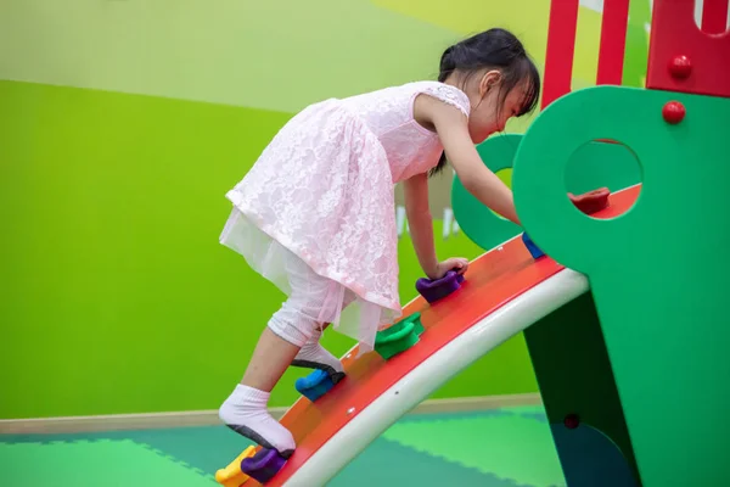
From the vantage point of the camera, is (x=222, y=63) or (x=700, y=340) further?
(x=222, y=63)

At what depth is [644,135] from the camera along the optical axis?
94 cm

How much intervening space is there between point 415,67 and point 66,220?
0.98 meters

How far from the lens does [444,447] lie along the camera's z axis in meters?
1.82

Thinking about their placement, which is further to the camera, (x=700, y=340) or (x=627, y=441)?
(x=627, y=441)

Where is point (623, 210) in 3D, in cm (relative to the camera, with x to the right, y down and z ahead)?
(35, -5, 105)

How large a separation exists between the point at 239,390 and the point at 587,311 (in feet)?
1.91

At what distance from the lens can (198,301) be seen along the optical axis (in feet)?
6.33

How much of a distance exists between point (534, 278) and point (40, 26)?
133 centimetres

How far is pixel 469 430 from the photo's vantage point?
1990 millimetres

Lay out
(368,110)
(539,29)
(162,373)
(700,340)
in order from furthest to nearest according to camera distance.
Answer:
(539,29)
(162,373)
(368,110)
(700,340)

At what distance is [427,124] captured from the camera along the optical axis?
3.84 feet

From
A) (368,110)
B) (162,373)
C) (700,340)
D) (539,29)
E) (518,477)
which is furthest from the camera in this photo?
(539,29)

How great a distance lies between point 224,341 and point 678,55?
1.33 m

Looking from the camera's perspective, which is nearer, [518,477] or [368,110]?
[368,110]

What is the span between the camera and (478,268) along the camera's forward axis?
4.48 ft

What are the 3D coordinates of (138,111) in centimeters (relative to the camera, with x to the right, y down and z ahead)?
(-54, -31, 185)

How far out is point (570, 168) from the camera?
140cm

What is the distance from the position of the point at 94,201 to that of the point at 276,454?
1.02 meters

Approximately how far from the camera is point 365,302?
1.07 metres

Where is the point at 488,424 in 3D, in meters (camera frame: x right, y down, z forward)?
(0.33, 0.48, 2.07)

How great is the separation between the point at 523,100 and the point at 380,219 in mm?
309

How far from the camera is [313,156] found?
109 centimetres
